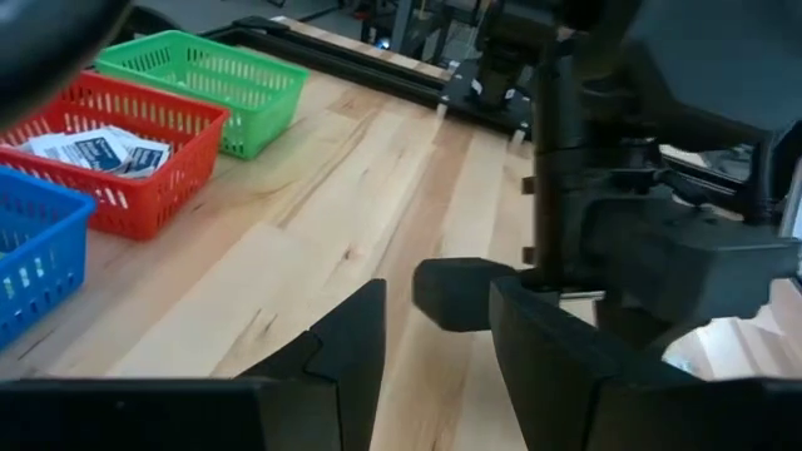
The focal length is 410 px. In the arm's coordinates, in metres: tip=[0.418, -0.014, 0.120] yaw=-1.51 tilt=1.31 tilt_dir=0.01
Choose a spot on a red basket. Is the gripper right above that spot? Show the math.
Red basket: pixel (171, 119)
Where the gripper would land: below the image
Gap right in the image ≈ -0.185 m
Gap up in the image ≈ 0.230 m
Image right, in the arm's axes = (cos(yaw), sin(yaw)) = (cos(-1.51), sin(-1.51)) = (0.061, -0.998)
Image up, in the arm's axes = (-sin(yaw), cos(yaw)) = (0.998, 0.061)
Move = gap right * image right + gap up * image up = -0.185 * (0.061, -0.998) + 0.230 * (0.998, 0.061) = (0.218, 0.199) m
Target = tip + move = (0.418, -0.014) + (0.218, 0.199) = (0.636, 0.185) m
Length of the move = sqrt(0.218^2 + 0.199^2) = 0.295 m
Lined up (within 0.02 m)? 0.295 >= 0.02, so no
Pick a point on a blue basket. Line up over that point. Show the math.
Blue basket: pixel (45, 212)
Where the gripper would land: below the image
Gap right in the image ≈ -0.192 m
Gap up in the image ≈ 0.101 m
Image right, in the arm's axes = (cos(yaw), sin(yaw)) = (cos(-1.51), sin(-1.51)) = (0.061, -0.998)
Image up, in the arm's axes = (-sin(yaw), cos(yaw)) = (0.998, 0.061)
Move = gap right * image right + gap up * image up = -0.192 * (0.061, -0.998) + 0.101 * (0.998, 0.061) = (0.089, 0.198) m
Target = tip + move = (0.418, -0.014) + (0.089, 0.198) = (0.507, 0.184) m
Length of the move = sqrt(0.089^2 + 0.198^2) = 0.217 m
Lined up before the move (within 0.02 m)? 0.217 >= 0.02, so no
